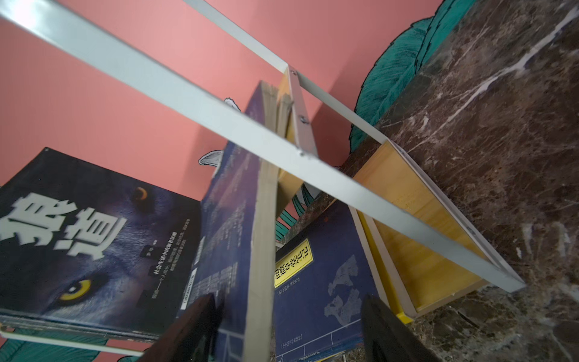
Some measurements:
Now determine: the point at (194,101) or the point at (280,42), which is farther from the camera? The point at (280,42)
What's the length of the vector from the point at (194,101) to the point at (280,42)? Approx. 34.0 cm
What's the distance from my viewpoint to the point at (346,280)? Approx. 20.7 cm
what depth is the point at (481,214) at Approx. 19.6 cm
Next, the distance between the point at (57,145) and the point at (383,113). Approx. 70.7 cm
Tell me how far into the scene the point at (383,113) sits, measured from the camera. Approx. 38.7 cm
